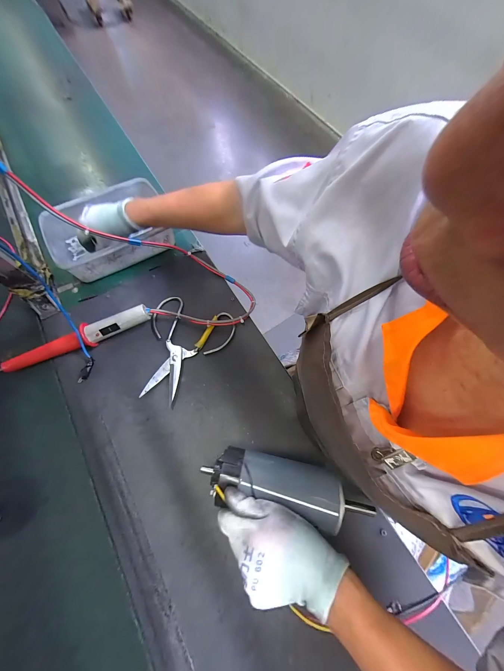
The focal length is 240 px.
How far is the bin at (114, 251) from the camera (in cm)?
50.6
